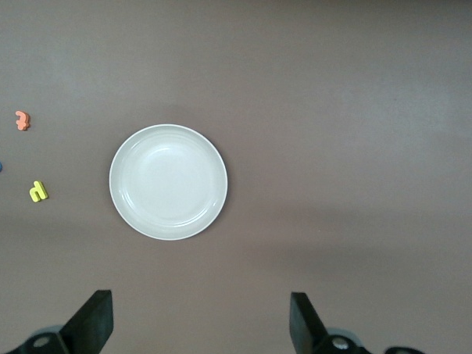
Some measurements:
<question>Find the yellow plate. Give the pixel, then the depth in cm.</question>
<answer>There isn't a yellow plate in this view.</answer>
<question>Quick sanity check: is the beige plate at column 168, row 180 closer than 20 cm to the end effector tips?</question>
<answer>No.</answer>
